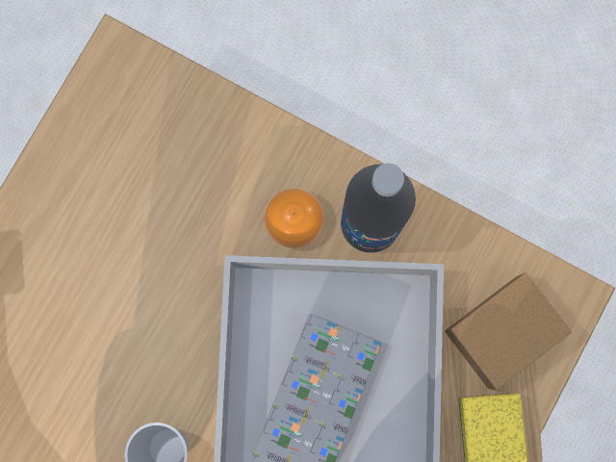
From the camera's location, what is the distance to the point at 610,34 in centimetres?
200.2

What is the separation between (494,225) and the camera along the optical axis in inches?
49.39

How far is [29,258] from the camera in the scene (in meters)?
1.252

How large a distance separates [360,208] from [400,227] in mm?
59

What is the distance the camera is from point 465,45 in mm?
2000

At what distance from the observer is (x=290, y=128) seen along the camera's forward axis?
1.273 metres

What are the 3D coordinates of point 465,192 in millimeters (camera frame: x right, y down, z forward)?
(311, -75, 1959)

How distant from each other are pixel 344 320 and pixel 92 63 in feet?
1.525

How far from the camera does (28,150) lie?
1.271 meters

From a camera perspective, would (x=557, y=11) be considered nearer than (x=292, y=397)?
No

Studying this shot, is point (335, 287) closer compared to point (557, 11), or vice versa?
point (335, 287)

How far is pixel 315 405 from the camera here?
1.185m

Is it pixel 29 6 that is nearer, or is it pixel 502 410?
pixel 502 410

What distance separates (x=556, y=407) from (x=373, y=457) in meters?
0.797

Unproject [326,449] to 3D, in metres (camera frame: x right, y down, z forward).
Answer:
(0.022, 0.259, 1.178)

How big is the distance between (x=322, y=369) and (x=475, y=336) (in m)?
0.187

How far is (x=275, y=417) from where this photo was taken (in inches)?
46.59
